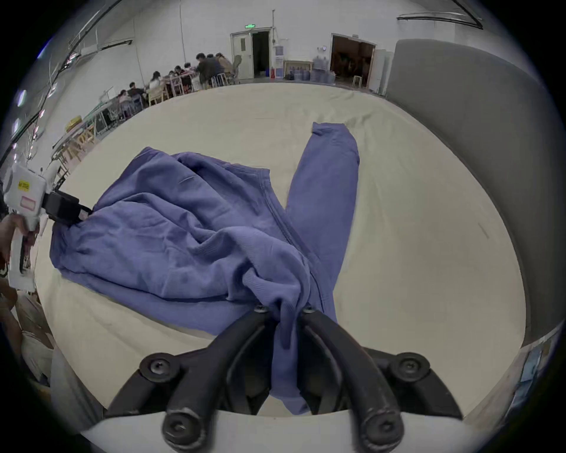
Input: Guess how far pixel (214, 324) is from the lens.
A. 0.070 metres
B. 0.218 metres
C. 0.103 metres
D. 0.150 metres
Output: C
Input: which of pixel (205, 280) and pixel (207, 194) does the camera see from farther away
A. pixel (207, 194)
B. pixel (205, 280)
Output: A
Input: Measure pixel (368, 101) to pixel (207, 194), straight line.
A. 0.540 metres
B. 1.567 metres
C. 0.920 metres
D. 2.668 metres
Output: C
Input: Would you say pixel (353, 233) or pixel (208, 336) is farther from the camera?
A. pixel (353, 233)
B. pixel (208, 336)
Output: A
Input: What's the range from the camera to pixel (368, 101)?
A. 0.627 metres
B. 0.239 metres
C. 0.387 metres
Output: A
Input: What's the z-distance of pixel (338, 187) from the camera?
A. 0.444 metres
B. 0.952 metres
C. 0.207 metres
Output: C
